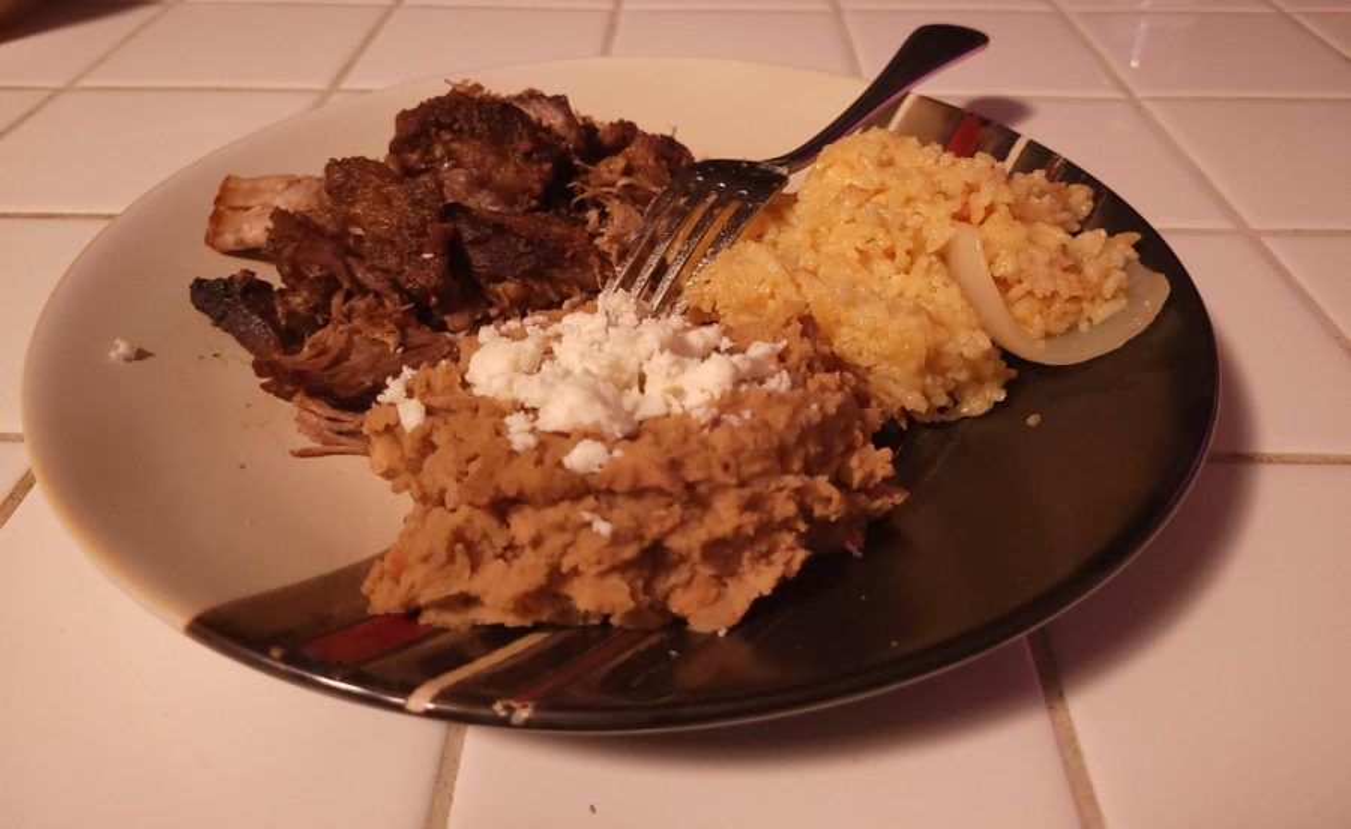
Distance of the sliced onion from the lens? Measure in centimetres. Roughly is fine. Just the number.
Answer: 27
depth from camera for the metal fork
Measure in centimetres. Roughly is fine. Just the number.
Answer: 30
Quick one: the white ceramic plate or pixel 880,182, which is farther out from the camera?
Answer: pixel 880,182
